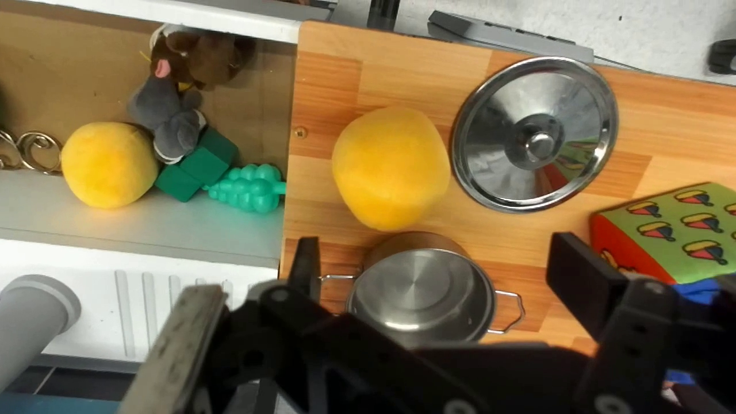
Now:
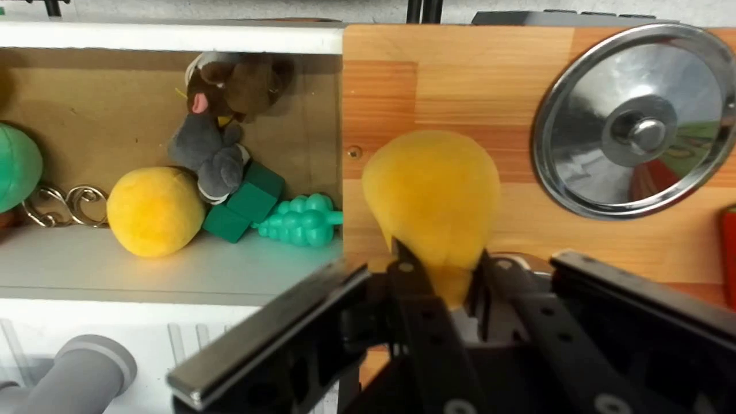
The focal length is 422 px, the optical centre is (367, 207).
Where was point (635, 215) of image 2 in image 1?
[527, 210]
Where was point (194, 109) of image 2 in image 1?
[157, 73]
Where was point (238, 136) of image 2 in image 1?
[196, 102]
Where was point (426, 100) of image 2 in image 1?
[366, 95]
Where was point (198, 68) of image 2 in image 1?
[163, 35]
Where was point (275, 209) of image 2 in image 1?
[226, 174]
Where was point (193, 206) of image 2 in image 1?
[147, 164]
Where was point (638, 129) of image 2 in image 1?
[534, 139]
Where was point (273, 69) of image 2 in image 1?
[236, 46]
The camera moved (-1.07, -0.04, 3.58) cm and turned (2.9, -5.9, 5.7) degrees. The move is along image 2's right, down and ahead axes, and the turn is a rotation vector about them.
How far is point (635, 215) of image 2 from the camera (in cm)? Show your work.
Match in image 1: (527, 210)
Lens distortion: small
Without the rotation = (527, 210) rotated by (-2.9, 5.9, -5.7) degrees = (580, 213)
Shift in x = 580 - 635 = -55 px
Pixels from centre = 580 - 367 = 213 px
Depth = (focal length * move right - pixels from centre * move ahead) / shift = (422 * (-1.07) - 213 * 3.58) / (-55) = (-451.54 - 762.54) / (-55) = -1214.08 / (-55) = 22.1 cm
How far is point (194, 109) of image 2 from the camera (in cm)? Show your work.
Match in image 1: (157, 73)
Lens distortion: small
Without the rotation = (157, 73) rotated by (-2.9, 5.9, -5.7) degrees = (201, 120)
Shift in y = 120 - 109 = 11 px
Pixels from centre = 120 - 207 = -87 px
Depth = (focal length * move down - pixels from centre * move ahead) / shift = (422 * (-0.04) - (-87) * 3.58) / 11 = (-16.88 - (-311.46)) / 11 = 294.58 / 11 = 26.8 cm
